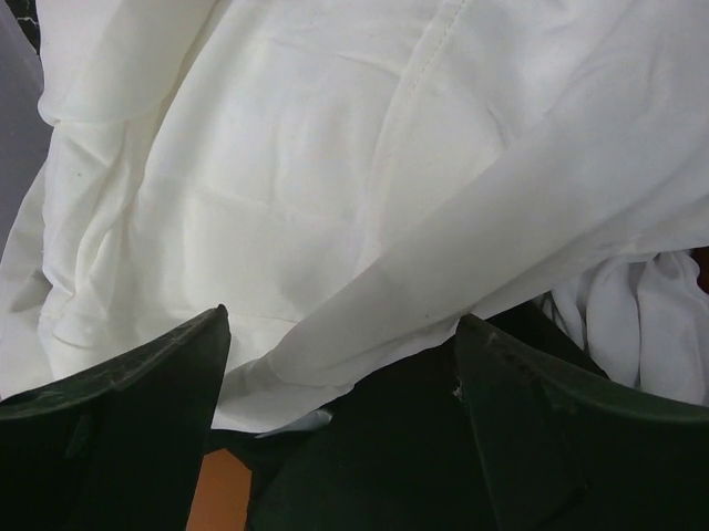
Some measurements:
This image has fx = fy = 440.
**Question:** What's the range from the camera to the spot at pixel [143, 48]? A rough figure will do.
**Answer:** 15cm

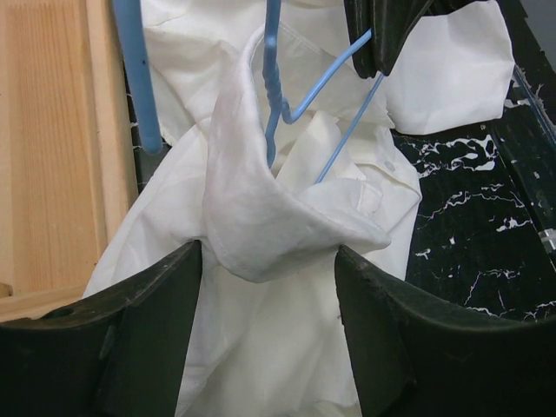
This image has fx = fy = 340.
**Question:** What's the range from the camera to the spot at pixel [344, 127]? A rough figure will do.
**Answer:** 28cm

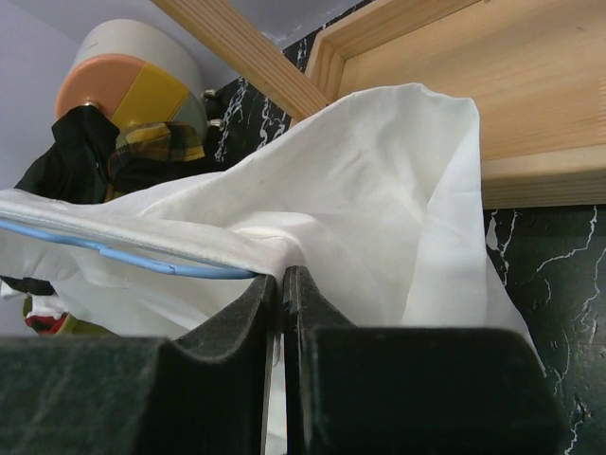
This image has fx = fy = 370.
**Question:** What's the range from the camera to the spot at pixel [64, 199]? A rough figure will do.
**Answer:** 54cm

